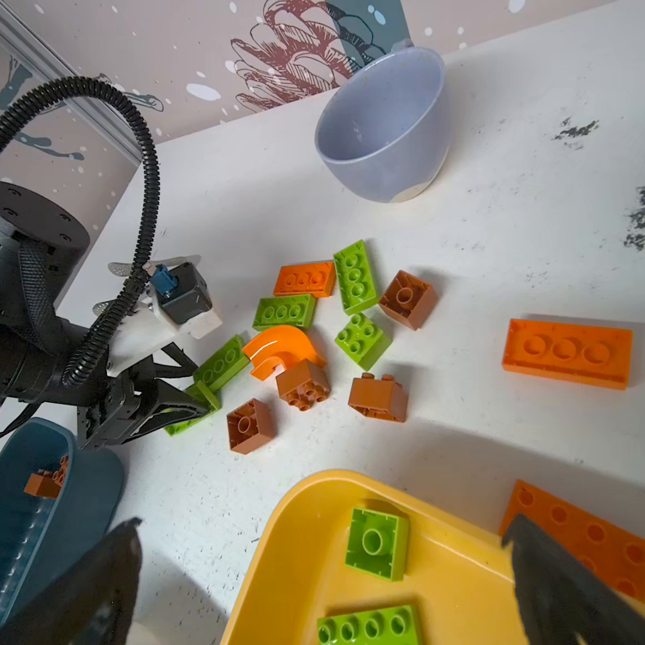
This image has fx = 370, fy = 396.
Question: Splitting the image down the middle and listing items per half, on which half's list, left or right, does the orange plate at [581, 353] appear?
Answer: Right.

Question: Suppose a sheet of paper hides the photo's right half. Would most of the orange plate at [581, 353] be hidden?
Answer: Yes.

